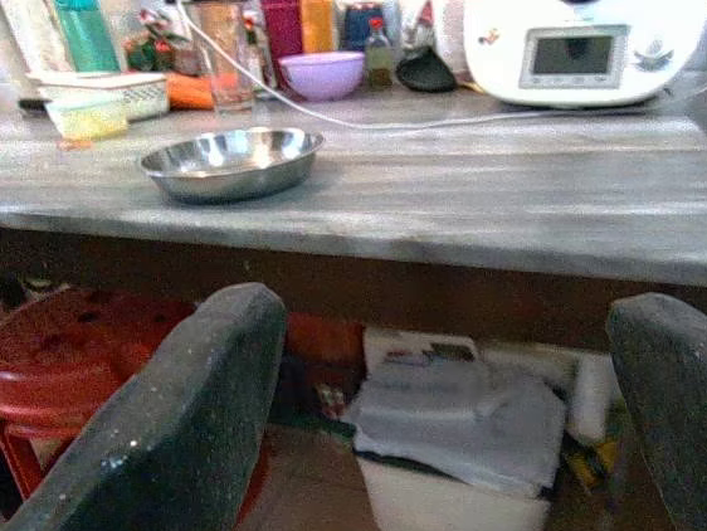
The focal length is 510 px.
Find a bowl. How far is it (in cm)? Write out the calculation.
Location: (322, 76)
Endpoints: (286, 79), (362, 73)
Size in the image = √((362 - 286)² + (79 - 73)²) = 76 px
True size ≈ 12.1 cm
Depth = focal length · true size / size in the image = 510 · 12.1 / 76 = 81.2 cm
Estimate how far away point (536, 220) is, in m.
0.332
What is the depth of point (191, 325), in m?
0.078
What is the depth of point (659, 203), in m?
0.348
